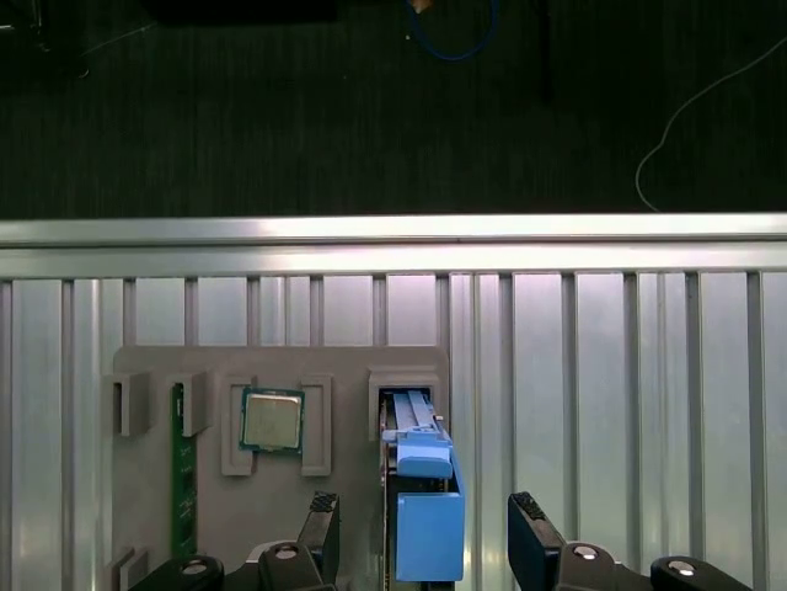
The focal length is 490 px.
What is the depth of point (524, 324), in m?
0.305
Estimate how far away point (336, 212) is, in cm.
110.8
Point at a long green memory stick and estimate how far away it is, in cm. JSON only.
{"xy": [186, 473], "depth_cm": 28.1}
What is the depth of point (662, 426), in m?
0.304
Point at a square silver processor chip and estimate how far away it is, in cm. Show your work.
Pixel: (272, 420)
Edge pixels: (240, 418), (303, 422)
Span in pixels = √((303 - 240)² + (422 - 418)²) = 63 px
Physical span ≈ 3.7 cm
Depth = focal length × physical span / span in pixels = 490 × 3.7 / 63 = 28.8 cm
